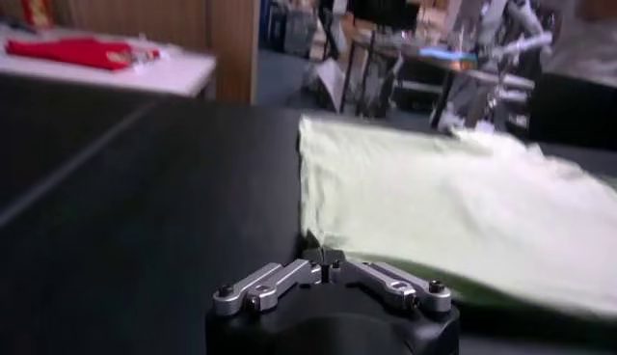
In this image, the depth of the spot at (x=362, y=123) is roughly 66.2 cm.
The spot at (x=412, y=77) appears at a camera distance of 395.2 cm.
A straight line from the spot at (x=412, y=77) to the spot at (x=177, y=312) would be 419.8 cm long.
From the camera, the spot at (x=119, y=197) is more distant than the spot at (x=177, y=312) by 10.5 cm.
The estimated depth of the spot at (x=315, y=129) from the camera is 58.2 cm.
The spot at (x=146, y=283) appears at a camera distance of 24.6 cm.
